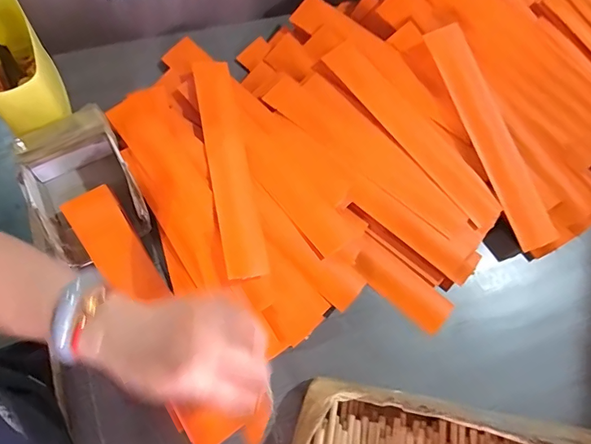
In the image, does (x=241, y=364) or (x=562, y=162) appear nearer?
(x=241, y=364)

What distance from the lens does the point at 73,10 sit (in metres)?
0.475

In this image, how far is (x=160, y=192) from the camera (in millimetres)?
448

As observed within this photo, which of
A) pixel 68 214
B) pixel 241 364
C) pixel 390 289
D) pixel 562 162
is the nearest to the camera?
pixel 241 364

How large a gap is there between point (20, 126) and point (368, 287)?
1.342 feet

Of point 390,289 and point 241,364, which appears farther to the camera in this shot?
point 390,289

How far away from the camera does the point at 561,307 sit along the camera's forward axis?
516 mm

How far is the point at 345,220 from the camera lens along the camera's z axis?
1.568 ft

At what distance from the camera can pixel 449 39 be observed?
51.4 cm

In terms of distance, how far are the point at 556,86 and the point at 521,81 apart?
40 millimetres

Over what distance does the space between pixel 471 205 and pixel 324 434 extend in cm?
30.0

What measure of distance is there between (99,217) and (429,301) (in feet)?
1.231

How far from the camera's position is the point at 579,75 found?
1.740 feet

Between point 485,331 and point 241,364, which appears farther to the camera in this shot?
point 485,331

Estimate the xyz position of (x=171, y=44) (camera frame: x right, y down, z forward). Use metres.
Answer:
(-0.167, -0.234, 0.537)

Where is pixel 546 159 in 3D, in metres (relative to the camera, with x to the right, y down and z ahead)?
(0.288, -0.071, 0.517)

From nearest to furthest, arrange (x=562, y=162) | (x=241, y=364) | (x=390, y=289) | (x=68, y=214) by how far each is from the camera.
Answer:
(x=241, y=364) → (x=68, y=214) → (x=390, y=289) → (x=562, y=162)

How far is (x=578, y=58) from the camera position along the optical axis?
535mm

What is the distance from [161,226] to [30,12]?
0.304m

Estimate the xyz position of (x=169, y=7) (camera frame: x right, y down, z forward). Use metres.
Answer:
(-0.161, -0.270, 0.513)

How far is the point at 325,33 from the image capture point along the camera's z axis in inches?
21.13

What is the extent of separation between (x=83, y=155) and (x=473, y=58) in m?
0.468

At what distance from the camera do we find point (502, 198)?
0.503 meters
